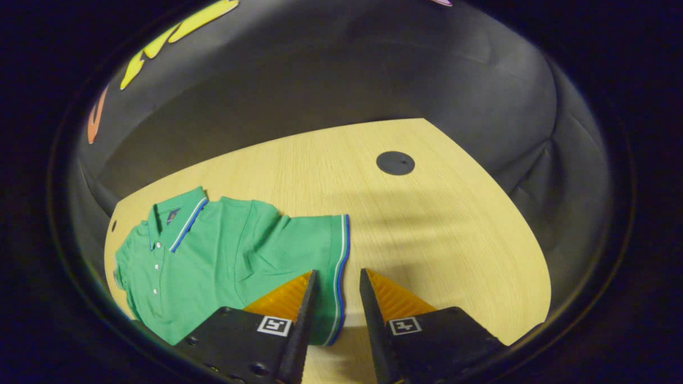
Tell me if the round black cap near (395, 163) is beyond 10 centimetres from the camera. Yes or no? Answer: Yes
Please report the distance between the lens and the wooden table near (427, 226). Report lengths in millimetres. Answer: ~164 millimetres
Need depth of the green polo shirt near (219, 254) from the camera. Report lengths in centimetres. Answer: ~15.1 centimetres
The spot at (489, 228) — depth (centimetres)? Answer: ~14.8 centimetres
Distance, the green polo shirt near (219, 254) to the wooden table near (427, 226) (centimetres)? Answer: ~22.3 centimetres
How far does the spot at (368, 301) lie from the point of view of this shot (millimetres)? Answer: ~95 millimetres
